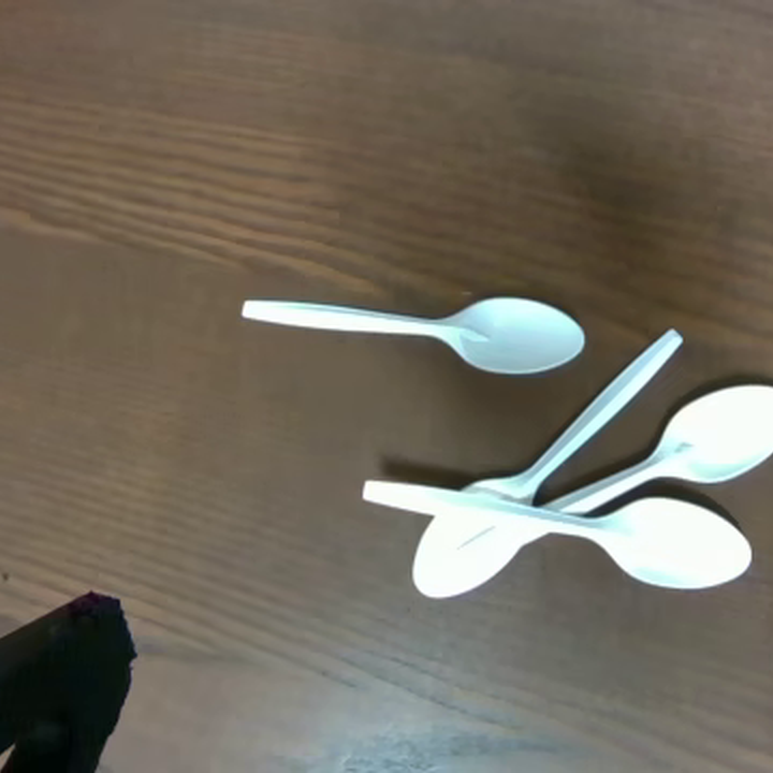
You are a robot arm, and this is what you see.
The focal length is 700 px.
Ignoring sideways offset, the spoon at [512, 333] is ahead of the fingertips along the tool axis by 0.238 m.
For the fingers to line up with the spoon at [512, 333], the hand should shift 0.031 m right.
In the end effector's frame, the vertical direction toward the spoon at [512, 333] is down.
